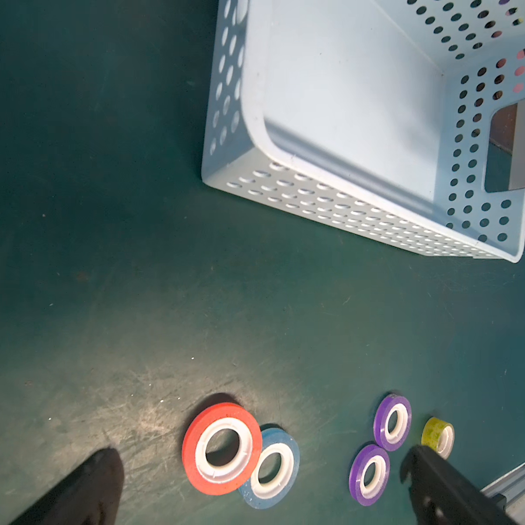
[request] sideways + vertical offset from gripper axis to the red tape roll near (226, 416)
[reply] Left: 2.7 cm; down: 7.9 cm
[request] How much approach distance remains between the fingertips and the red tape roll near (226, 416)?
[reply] 7.4 cm
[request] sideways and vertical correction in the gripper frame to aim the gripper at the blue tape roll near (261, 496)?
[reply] Left: 0.4 cm; down: 14.9 cm
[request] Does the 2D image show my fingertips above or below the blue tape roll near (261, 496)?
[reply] Above
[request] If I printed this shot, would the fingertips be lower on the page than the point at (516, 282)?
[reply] Yes
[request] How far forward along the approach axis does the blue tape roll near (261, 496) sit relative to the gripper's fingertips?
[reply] 6.5 cm
